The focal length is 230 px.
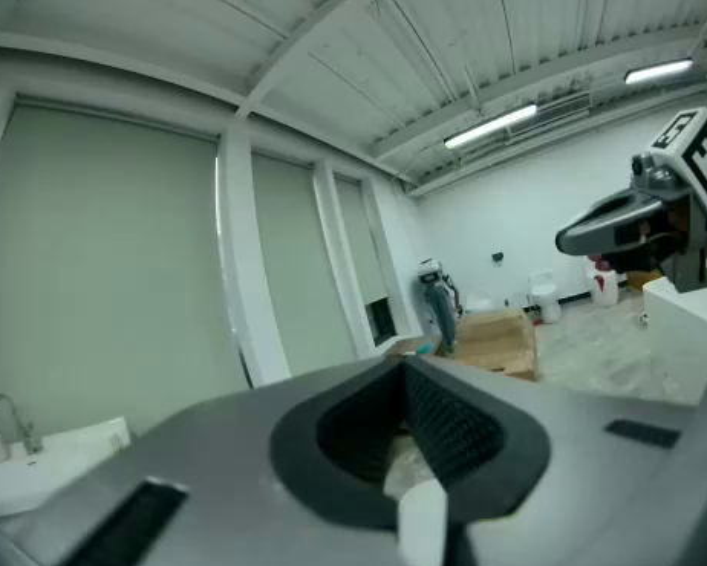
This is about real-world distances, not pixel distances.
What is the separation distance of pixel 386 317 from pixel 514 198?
8.665ft

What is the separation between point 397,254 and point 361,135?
60.37 inches

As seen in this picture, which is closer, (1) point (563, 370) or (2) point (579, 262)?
(1) point (563, 370)

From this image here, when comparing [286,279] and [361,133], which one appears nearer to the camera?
[286,279]

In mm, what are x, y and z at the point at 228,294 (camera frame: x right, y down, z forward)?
(-835, 93, 1532)

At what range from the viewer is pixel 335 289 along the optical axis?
2.257m

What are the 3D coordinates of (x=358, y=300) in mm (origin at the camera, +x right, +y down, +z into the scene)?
(48, 167, 2206)

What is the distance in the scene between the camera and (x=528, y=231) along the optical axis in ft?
9.034

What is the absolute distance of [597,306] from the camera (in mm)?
1988

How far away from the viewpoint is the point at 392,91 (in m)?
1.685

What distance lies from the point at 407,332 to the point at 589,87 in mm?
3979

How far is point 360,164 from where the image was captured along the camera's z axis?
2.673 meters

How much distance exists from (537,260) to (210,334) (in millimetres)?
3891

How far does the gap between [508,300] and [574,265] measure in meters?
1.154

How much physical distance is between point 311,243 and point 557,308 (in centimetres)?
315.9

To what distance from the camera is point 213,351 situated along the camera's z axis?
1.384 m

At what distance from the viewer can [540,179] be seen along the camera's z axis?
2476 mm

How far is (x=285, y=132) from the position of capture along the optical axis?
1.836 meters

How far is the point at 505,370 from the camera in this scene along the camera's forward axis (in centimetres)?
113.1

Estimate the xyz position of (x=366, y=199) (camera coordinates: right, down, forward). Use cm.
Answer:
(14.6, -107.9, 287.1)

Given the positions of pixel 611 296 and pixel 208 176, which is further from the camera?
pixel 611 296
